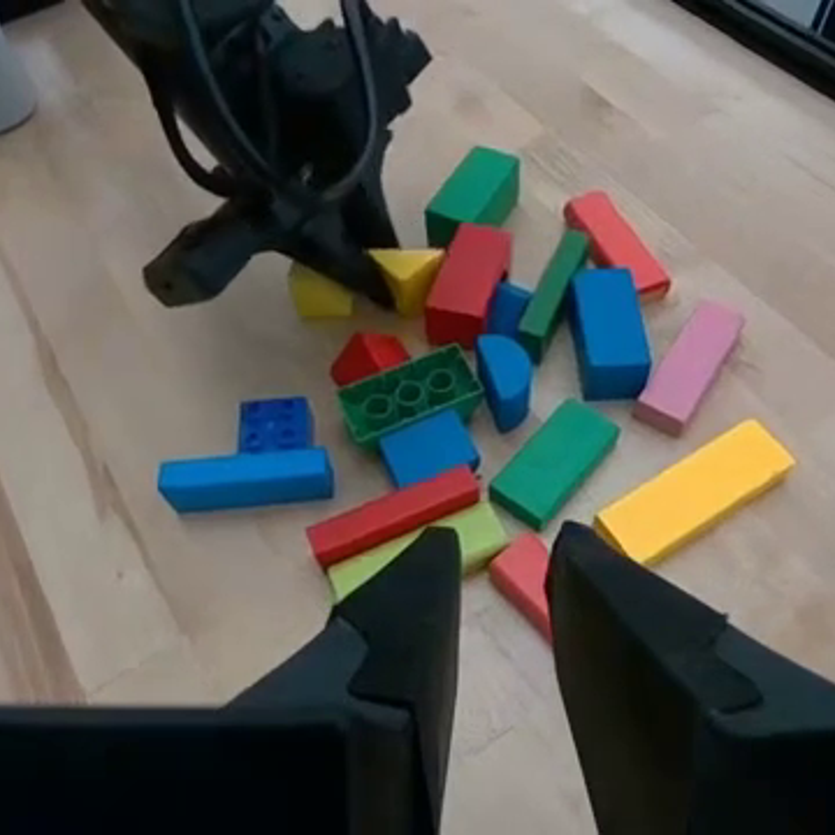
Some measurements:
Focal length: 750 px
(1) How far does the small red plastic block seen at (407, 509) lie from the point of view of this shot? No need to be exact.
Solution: 32 cm
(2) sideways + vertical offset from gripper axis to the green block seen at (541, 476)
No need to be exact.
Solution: 3 cm right and 9 cm down
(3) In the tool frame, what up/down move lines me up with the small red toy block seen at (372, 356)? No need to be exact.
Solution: 5 cm down
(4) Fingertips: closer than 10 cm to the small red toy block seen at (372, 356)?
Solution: no
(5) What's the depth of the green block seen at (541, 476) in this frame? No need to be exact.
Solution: 34 cm
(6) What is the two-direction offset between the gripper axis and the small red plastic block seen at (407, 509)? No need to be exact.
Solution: 3 cm left and 9 cm down
